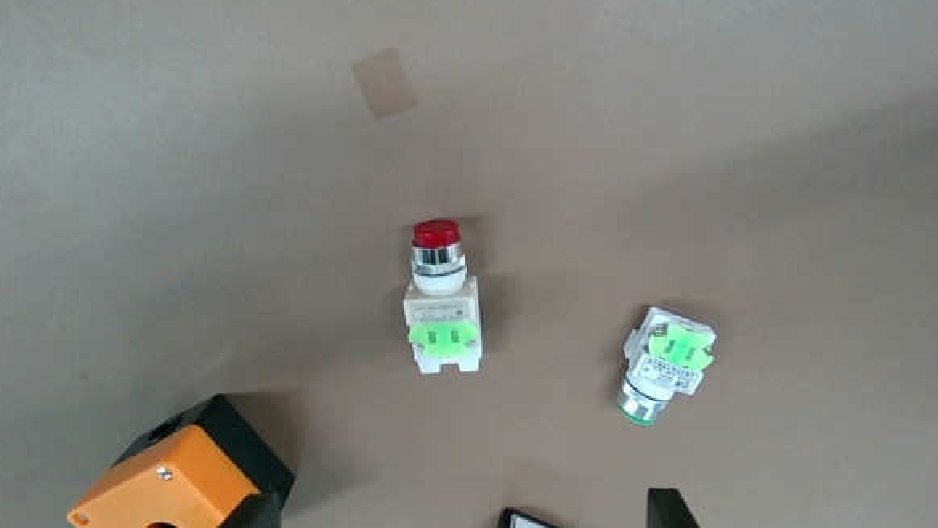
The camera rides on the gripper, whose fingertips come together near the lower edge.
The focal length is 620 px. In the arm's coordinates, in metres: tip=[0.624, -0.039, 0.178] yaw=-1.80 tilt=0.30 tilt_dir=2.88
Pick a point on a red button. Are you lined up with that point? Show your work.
Red button: at (440, 300)
Spot straight below the gripper: (490, 253)
Offset right in the image ≈ -0.024 m
Offset up in the image ≈ -0.014 m
Image right, in the arm's axes = (cos(yaw), sin(yaw)) = (cos(-1.80), sin(-1.80)) = (-0.227, -0.974)
Image up, in the arm's axes = (-sin(yaw), cos(yaw)) = (0.974, -0.227)
Move = offset right · image right + offset up · image up = -0.024 · (-0.227, -0.974) + (-0.014) · (0.974, -0.227) = (-0.008, 0.027) m
Target = tip + move = (0.624, -0.039) + (-0.008, 0.027) = (0.616, -0.012) m
Length of the move = √((-0.008)² + 0.027²) = 0.028 m
Lined up (within 0.02 m)? 0.028 ≥ 0.02, so no
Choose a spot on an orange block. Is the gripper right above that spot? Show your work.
Orange block: at (157, 504)
Spot straight below the gripper: (490, 253)
Offset right in the image ≈ -0.175 m
Offset up in the image ≈ -0.112 m
Image right, in the arm's axes = (cos(yaw), sin(yaw)) = (cos(-1.80), sin(-1.80)) = (-0.227, -0.974)
Image up, in the arm's axes = (-sin(yaw), cos(yaw)) = (0.974, -0.227)
Move = offset right · image right + offset up · image up = -0.175 · (-0.227, -0.974) + (-0.112) · (0.974, -0.227) = (-0.069, 0.196) m
Target = tip + move = (0.624, -0.039) + (-0.069, 0.196) = (0.555, 0.157) m
Length of the move = √((-0.069)² + 0.196²) = 0.208 m
Lined up (within 0.02 m)? 0.208 ≥ 0.02, so no
